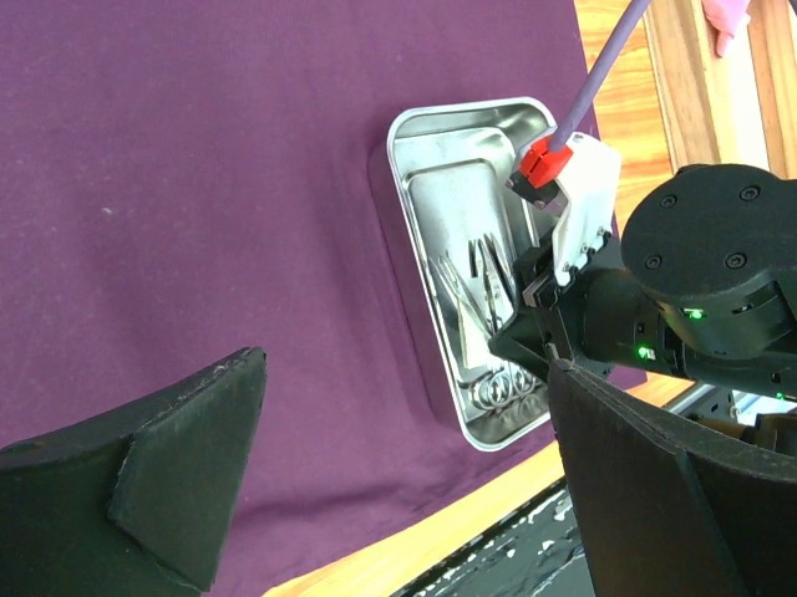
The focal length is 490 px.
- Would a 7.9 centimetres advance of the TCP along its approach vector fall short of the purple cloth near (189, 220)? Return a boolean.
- true
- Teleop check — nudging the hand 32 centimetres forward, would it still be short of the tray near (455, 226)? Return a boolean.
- false
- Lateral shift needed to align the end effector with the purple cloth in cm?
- 12.8 centimetres to the left
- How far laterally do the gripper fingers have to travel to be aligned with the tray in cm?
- 3.4 centimetres to the right
